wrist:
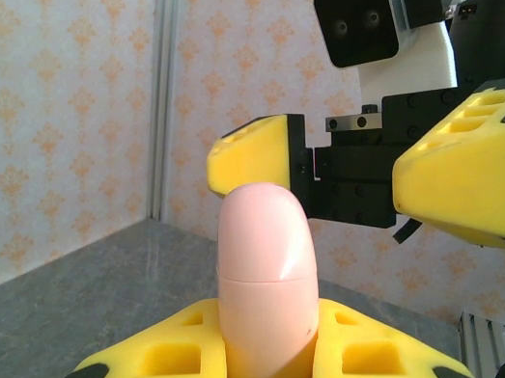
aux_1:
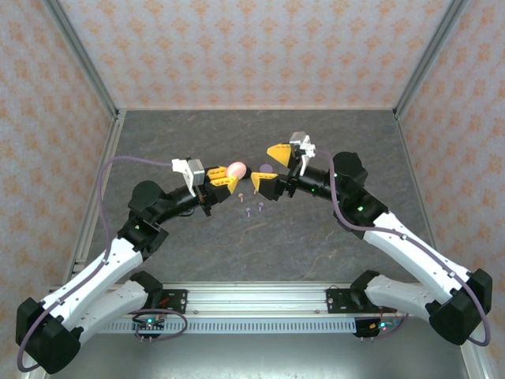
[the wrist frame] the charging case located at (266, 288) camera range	6.7 centimeters
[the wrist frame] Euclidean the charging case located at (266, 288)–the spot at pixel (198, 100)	83.3 centimeters
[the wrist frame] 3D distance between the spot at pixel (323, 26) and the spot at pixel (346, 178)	8.3 centimeters
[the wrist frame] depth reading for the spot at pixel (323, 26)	19.6 centimeters
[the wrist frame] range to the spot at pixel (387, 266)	75.9 centimeters
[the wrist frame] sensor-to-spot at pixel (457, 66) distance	22.5 centimeters
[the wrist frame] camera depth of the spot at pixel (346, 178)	21.5 centimeters
